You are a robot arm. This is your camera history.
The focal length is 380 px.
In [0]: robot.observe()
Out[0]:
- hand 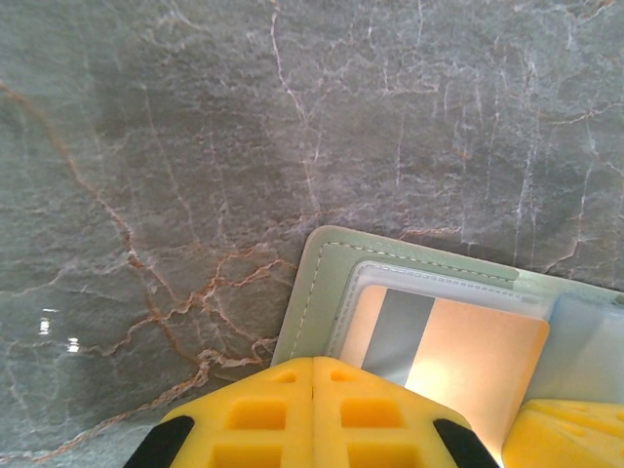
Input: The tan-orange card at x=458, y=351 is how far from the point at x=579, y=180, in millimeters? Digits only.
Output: 57
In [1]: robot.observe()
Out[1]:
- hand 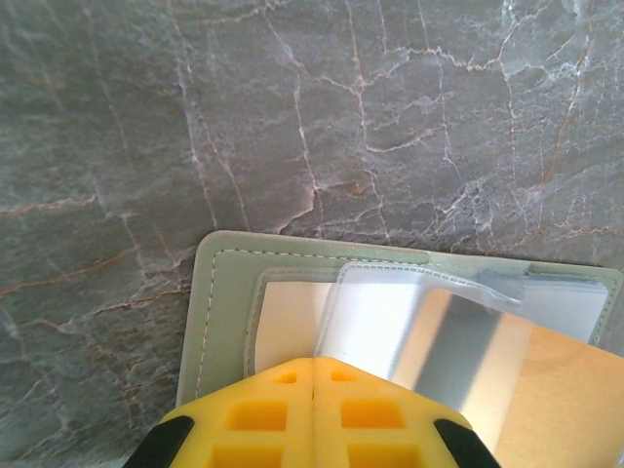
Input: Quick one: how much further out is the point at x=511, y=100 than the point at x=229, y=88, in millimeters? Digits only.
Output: 30
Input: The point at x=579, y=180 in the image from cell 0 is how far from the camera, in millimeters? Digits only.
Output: 103
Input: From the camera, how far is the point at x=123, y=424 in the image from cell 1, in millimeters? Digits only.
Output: 80
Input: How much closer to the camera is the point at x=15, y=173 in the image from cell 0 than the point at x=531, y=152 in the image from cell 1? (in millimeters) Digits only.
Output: 42
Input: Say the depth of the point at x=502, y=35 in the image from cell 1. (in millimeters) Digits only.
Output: 91
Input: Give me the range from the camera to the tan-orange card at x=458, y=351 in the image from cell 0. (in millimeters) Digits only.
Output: 100
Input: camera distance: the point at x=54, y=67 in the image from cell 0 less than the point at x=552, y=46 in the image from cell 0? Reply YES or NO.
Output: YES.
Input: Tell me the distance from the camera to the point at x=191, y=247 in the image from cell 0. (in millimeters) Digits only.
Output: 79
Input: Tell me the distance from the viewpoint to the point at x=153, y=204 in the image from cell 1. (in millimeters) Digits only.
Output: 69
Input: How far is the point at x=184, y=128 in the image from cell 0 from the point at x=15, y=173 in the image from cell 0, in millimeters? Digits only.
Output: 30
